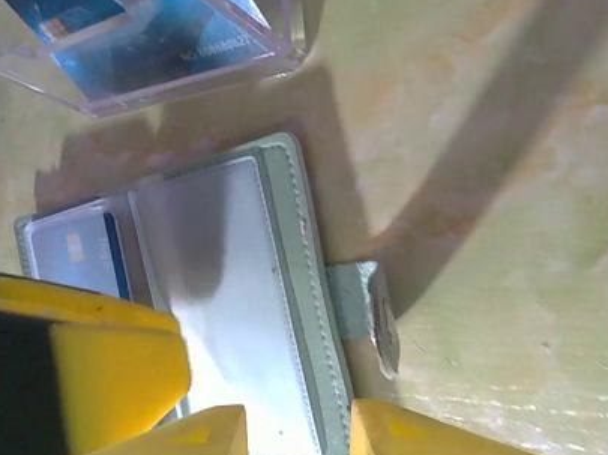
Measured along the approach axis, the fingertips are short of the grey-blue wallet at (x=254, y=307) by 0.082 meters.
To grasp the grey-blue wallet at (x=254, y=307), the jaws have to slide left.
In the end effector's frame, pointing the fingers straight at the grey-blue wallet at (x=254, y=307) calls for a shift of 0.012 meters to the left and 0.034 meters down.
